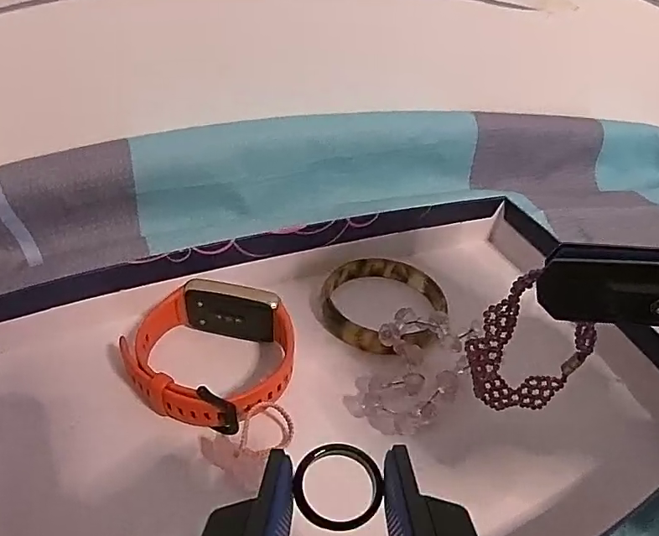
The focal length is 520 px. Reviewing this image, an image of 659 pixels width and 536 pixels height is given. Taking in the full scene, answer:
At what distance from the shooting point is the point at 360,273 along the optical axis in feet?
0.879

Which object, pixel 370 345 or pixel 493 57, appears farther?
pixel 493 57

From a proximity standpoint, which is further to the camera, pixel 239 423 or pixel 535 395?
pixel 239 423

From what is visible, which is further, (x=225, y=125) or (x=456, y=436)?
(x=225, y=125)

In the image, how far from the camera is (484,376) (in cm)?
16.4

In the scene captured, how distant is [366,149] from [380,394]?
19.5 centimetres

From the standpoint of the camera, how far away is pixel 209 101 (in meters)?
0.304

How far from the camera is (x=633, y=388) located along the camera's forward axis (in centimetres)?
22.2

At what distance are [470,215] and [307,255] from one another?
0.105 m

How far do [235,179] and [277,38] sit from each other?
94 millimetres

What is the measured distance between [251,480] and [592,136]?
442 millimetres

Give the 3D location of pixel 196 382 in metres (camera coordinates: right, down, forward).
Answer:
(-0.055, 0.046, 0.202)

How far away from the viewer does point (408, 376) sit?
0.210 meters

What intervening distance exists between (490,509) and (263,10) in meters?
0.289

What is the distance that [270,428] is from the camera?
0.188 meters

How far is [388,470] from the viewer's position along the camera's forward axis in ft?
0.366

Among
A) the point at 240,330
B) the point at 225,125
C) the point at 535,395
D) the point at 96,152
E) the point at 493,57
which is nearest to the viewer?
the point at 535,395

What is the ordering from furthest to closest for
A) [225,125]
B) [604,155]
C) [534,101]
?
[604,155], [534,101], [225,125]

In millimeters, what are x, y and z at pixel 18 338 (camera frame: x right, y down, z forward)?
(-140, 28, 201)

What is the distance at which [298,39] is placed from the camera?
12.00 inches

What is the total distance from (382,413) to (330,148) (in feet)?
0.642

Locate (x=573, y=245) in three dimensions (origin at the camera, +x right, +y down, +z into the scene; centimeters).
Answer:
(7.8, -0.9, 15.2)

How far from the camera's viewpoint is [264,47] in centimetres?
29.9
